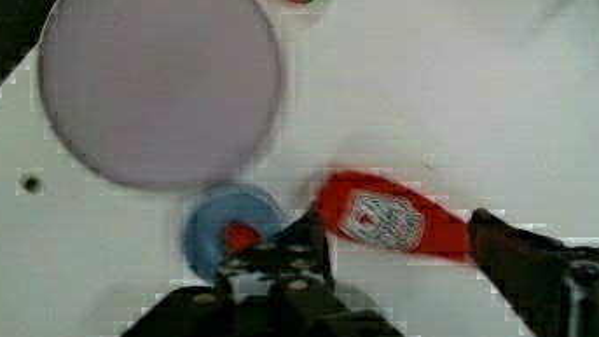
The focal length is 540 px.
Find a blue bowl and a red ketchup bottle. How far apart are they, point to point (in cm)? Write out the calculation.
Blue bowl: at (224, 226), depth: about 56.3 cm
Red ketchup bottle: at (393, 220), depth: about 56.4 cm
Offset in the image plane: about 17.7 cm
Depth offset = 56.4 - 56.3 = 0.1 cm
Total distance = sqrt(offset in the image plane^2 + depth offset^2) = sqrt(17.7^2 + 0.1^2) = 17.7 cm
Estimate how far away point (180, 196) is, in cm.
58.1
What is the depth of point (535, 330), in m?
0.136
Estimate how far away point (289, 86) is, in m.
0.588
